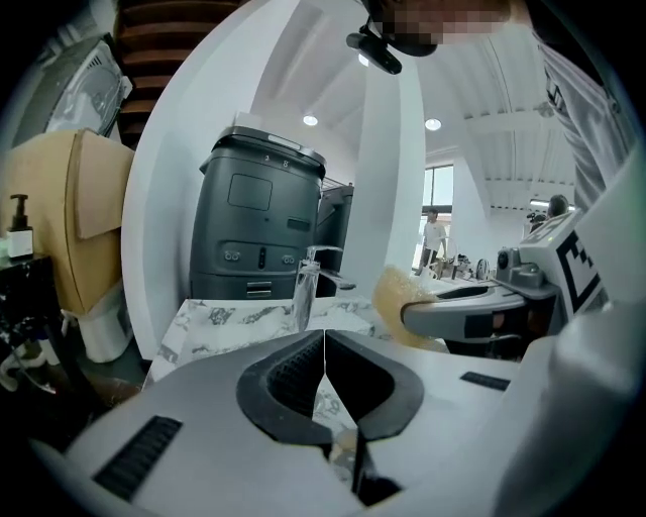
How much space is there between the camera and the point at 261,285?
0.615 m

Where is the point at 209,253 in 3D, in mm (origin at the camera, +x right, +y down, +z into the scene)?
(-427, -11, 505)

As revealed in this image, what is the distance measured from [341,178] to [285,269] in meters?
5.113

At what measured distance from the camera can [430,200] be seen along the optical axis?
5026 millimetres

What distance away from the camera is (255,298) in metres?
0.606

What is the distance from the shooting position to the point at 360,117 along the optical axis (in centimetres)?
321.8

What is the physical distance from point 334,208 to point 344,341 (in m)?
1.006

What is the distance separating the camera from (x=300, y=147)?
1.846 ft

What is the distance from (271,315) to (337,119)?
568.2 centimetres

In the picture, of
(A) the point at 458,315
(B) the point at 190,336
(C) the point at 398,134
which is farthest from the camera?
(C) the point at 398,134

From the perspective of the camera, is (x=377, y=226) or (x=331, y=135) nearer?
(x=377, y=226)

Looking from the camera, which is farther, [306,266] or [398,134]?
[398,134]

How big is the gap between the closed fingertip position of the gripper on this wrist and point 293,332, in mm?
211

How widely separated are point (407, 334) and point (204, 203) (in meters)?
0.704

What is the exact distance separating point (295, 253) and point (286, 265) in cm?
6.6

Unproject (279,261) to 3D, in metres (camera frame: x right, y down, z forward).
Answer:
(-0.184, 0.018, 0.646)

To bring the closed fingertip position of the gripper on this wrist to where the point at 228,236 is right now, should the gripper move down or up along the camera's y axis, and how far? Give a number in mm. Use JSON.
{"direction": "up", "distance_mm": 130}

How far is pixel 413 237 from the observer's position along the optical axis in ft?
1.900

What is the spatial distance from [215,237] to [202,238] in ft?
0.194

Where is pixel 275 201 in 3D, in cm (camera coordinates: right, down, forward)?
(-19.2, -22.9, 59.4)

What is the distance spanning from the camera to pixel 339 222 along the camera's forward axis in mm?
1011

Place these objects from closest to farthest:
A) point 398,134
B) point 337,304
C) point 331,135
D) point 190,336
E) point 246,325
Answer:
point 190,336 < point 246,325 < point 337,304 < point 398,134 < point 331,135

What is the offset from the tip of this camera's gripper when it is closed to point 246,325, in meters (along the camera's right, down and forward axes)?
(-0.158, 0.085, 0.163)

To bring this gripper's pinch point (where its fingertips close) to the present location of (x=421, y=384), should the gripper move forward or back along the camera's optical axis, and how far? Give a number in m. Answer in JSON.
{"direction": "back", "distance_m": 0.071}

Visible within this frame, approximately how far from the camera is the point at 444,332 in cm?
9.4

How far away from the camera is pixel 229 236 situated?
1.727ft

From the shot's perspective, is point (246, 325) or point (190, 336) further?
point (246, 325)
